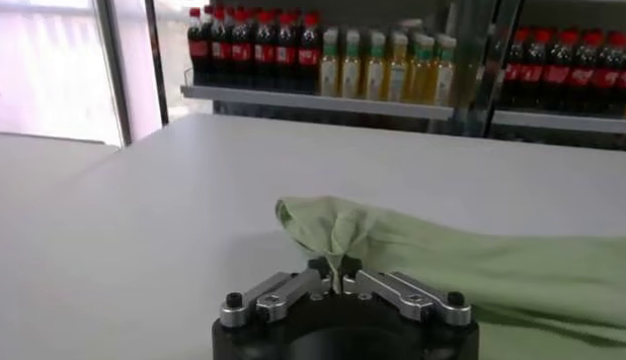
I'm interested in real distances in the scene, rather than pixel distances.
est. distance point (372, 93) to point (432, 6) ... 49.6 centimetres
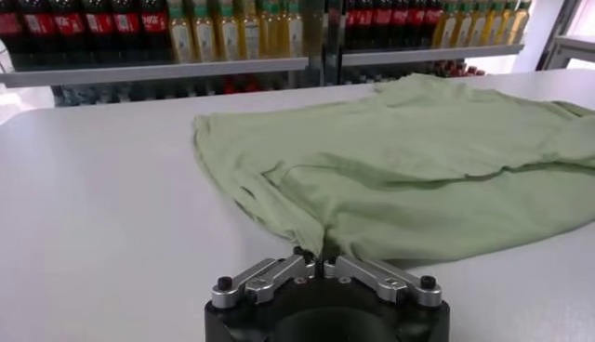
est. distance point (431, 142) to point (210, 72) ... 80.1 centimetres
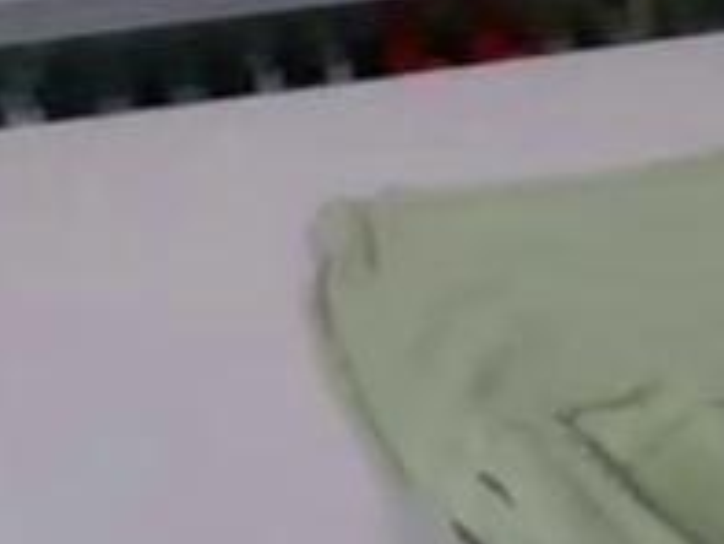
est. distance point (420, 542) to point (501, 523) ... 3.2 centimetres
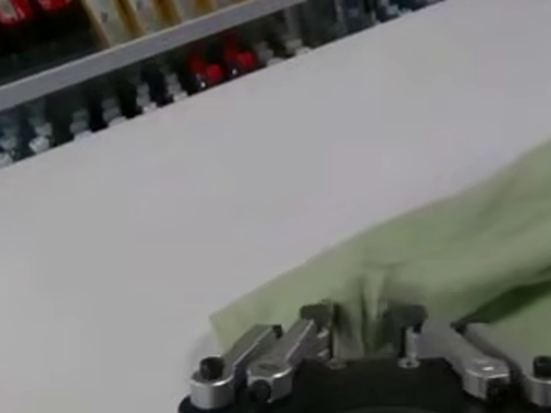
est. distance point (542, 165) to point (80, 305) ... 33.0 centimetres
